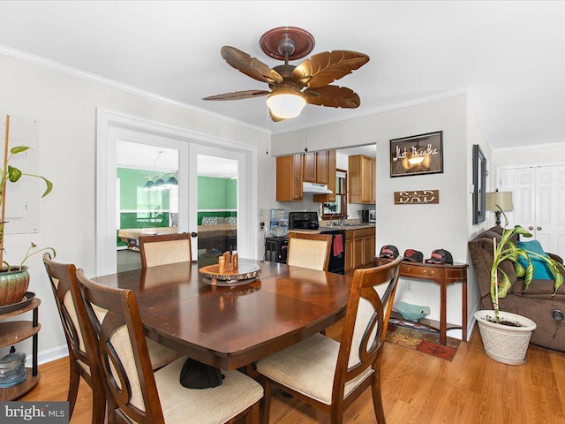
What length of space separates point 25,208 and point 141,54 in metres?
1.47

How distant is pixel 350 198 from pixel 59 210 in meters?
5.19

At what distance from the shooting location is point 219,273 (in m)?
1.87

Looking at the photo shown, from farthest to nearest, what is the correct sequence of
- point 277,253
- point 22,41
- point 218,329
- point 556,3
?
point 277,253 > point 22,41 > point 556,3 > point 218,329

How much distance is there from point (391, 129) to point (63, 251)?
3319 millimetres

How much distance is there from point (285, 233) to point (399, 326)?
2.07 metres

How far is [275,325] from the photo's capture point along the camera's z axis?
119 centimetres

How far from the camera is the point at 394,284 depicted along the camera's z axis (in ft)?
4.58

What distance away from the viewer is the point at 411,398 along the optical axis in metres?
1.91

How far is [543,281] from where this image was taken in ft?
8.97

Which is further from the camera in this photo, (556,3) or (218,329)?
(556,3)

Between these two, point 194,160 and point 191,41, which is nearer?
point 191,41

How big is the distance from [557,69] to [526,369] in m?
2.42

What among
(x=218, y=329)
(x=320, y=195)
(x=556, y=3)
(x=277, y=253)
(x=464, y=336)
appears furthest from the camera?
(x=320, y=195)

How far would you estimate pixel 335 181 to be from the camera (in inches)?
215

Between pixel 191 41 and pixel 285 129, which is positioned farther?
pixel 285 129

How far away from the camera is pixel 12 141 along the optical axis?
2.21m

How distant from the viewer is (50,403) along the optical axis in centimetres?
180

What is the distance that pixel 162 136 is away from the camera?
3.24 meters

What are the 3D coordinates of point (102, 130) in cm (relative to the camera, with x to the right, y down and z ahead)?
(-162, -74, 268)

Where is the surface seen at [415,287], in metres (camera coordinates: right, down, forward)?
(1.40, 0.79, 3.13)

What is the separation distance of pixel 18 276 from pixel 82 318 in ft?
3.31

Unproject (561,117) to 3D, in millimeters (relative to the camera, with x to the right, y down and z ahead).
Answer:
(3553, -1199, 3795)
